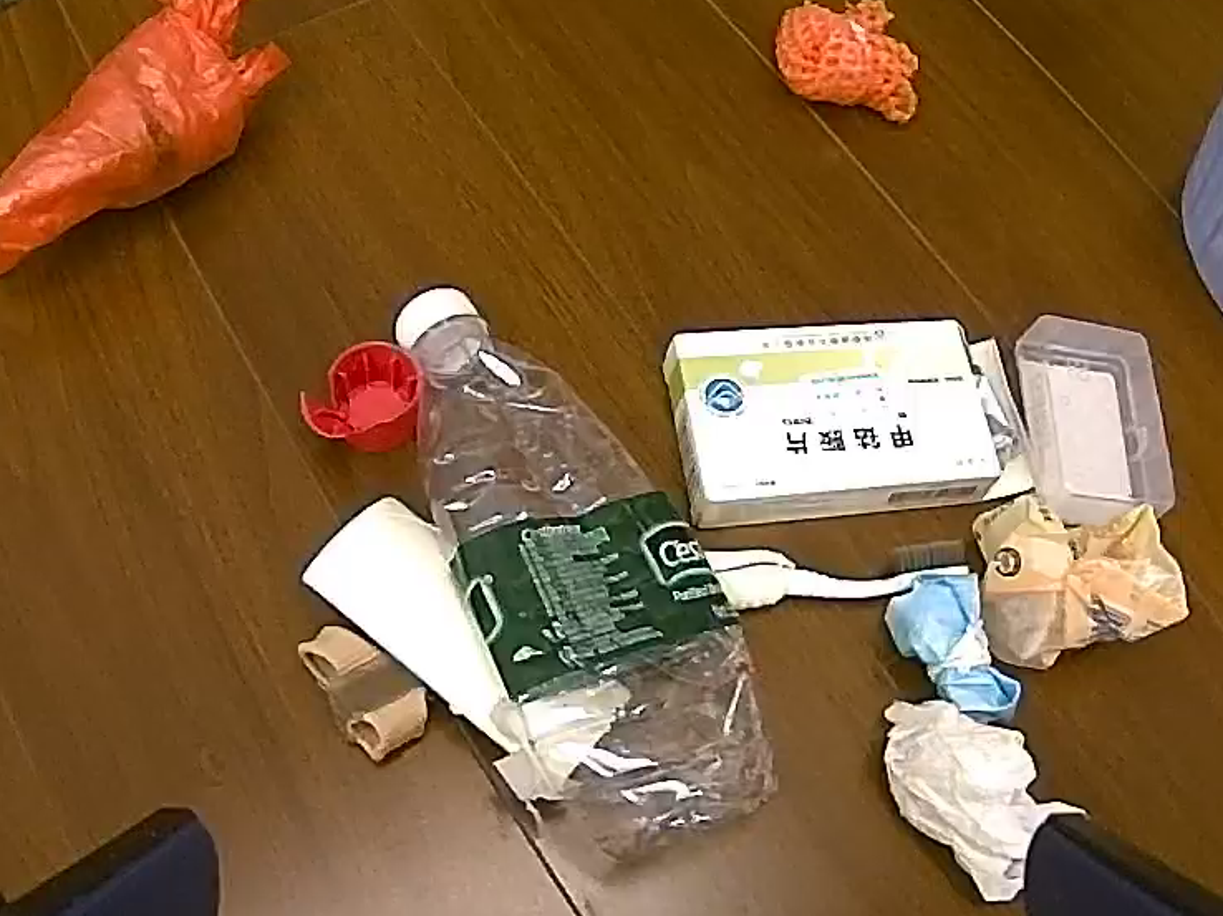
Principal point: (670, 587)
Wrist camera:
Please provide the camera-relative position of the white tube as an (x, y, z) triple in centimeters, using the convention x right, y down, z forward.

-7.5, 3.4, 39.7

What is the 3D position of the tan wrapper relative to the camera, given as x, y, z in centimeters with axes x right, y down, z forward?

17.0, 2.4, 44.0

